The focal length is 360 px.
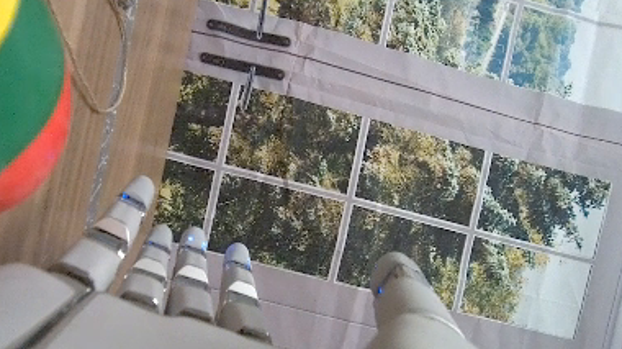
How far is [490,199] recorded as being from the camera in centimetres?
62.4

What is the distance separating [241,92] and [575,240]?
0.561 meters

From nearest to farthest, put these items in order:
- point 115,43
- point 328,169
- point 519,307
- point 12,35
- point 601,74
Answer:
point 12,35
point 115,43
point 328,169
point 519,307
point 601,74

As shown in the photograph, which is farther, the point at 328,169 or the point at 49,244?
the point at 328,169

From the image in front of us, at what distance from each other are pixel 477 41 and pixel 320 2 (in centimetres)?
24.9

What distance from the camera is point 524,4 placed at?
67.1cm

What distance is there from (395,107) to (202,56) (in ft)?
0.973

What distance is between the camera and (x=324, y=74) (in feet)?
1.895

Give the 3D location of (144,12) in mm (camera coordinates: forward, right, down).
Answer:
(306, -141, -125)

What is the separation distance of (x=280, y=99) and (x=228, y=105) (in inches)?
3.07

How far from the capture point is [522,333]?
2.018 feet

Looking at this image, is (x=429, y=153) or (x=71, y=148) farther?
(x=429, y=153)

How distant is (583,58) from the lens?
2.236 feet

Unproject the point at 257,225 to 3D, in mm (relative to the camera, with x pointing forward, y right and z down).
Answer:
(534, -82, 71)

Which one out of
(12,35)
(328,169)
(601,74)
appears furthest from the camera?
(601,74)

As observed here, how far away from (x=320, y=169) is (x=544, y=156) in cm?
35.4

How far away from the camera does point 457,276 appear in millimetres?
598

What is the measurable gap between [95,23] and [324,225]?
1.325 feet

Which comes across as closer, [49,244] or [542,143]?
[49,244]

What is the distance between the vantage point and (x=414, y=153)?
1.970 ft

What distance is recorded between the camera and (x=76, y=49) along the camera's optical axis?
0.190m

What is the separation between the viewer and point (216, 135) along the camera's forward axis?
53.4cm

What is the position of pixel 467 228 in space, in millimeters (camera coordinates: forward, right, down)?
(610, 233, 82)
